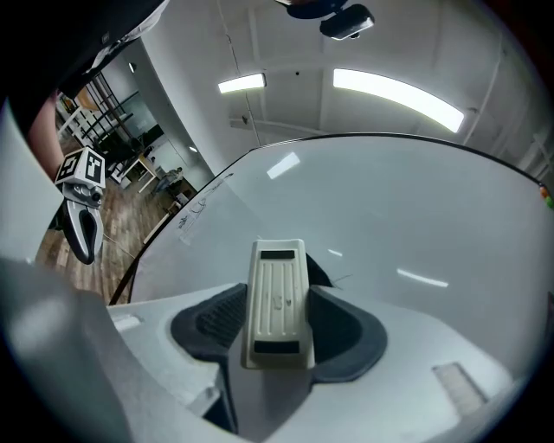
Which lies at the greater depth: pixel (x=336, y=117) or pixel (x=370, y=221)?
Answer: pixel (x=336, y=117)
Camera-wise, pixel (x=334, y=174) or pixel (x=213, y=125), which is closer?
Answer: pixel (x=334, y=174)
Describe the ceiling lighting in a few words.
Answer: Bright, long white light fixtures.
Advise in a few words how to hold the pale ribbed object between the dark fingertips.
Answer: Grip its sides firmly but gently.
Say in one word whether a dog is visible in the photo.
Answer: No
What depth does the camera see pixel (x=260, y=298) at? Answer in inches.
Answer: about 3.5 inches
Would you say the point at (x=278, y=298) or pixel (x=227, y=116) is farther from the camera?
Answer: pixel (x=227, y=116)
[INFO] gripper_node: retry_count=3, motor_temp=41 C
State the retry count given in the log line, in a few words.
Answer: 3 retries
